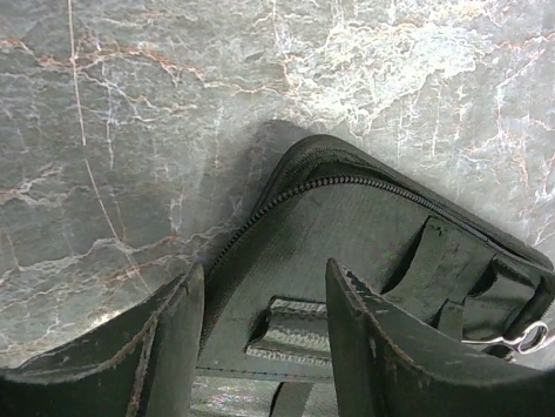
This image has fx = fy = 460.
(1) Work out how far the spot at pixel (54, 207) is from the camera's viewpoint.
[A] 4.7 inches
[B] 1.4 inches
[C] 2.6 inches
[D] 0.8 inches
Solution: A
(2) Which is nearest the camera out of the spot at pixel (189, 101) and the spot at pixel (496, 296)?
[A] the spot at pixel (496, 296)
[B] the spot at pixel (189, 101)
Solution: B
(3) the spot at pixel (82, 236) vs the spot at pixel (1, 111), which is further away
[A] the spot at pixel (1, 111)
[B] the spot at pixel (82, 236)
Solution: B
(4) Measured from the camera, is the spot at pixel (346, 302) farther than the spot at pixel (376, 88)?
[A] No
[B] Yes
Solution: A
